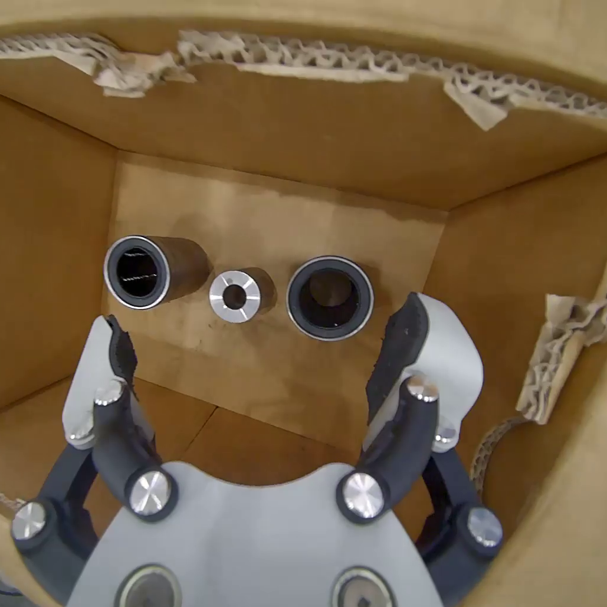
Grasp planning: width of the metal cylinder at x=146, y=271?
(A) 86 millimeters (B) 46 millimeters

B

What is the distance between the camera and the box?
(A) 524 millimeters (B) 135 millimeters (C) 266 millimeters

B

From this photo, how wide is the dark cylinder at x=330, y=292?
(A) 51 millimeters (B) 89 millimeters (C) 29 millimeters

A

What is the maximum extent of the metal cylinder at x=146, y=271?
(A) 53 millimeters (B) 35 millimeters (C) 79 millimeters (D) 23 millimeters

C

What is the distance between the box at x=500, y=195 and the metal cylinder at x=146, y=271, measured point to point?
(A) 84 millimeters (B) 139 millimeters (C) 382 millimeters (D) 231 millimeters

D

